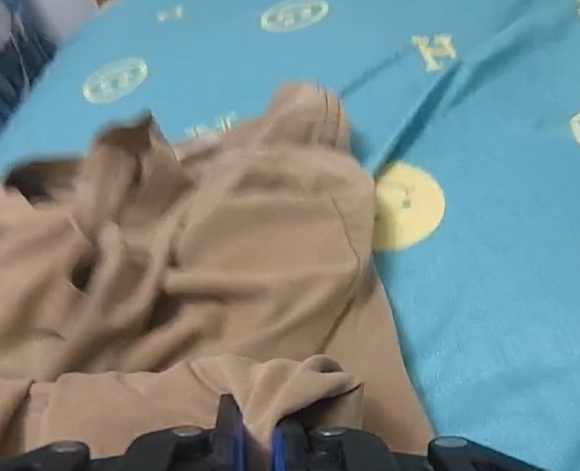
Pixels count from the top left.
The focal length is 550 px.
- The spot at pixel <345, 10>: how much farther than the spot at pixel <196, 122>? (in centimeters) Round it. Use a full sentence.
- The spot at pixel <345, 10> sits deeper in the scene than the spot at pixel <196, 122>, by 11 centimetres.
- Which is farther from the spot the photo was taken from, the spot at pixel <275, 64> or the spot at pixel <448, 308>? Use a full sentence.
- Of the two, the spot at pixel <275, 64> and the spot at pixel <448, 308>, the farther is the spot at pixel <275, 64>.
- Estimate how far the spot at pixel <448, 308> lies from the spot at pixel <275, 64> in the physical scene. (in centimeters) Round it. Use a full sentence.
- distance from the spot at pixel <275, 64> to the spot at pixel <448, 308> is roughly 30 centimetres
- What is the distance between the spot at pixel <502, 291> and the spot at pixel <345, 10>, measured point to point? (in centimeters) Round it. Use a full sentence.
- The distance separating the spot at pixel <502, 291> and the spot at pixel <345, 10> is roughly 39 centimetres.
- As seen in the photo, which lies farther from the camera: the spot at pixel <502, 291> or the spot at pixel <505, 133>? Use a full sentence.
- Of the spot at pixel <502, 291> and the spot at pixel <505, 133>, the more remote from the camera is the spot at pixel <505, 133>.
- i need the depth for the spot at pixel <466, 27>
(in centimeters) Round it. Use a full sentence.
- The spot at pixel <466, 27> is at a depth of 46 centimetres.
